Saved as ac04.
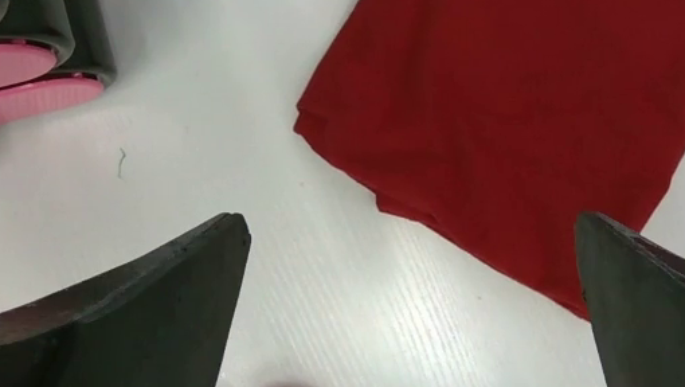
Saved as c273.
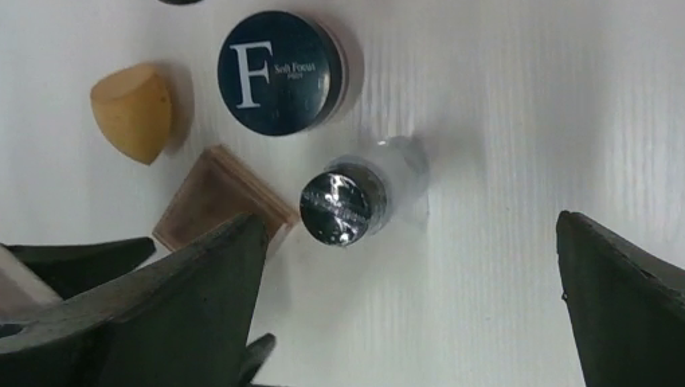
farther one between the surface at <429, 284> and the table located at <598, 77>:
the surface at <429, 284>
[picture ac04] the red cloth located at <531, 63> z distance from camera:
0.342 meters
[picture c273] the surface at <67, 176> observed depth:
0.388 meters
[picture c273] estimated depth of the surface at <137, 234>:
0.378 meters
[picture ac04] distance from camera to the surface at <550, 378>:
0.363 meters
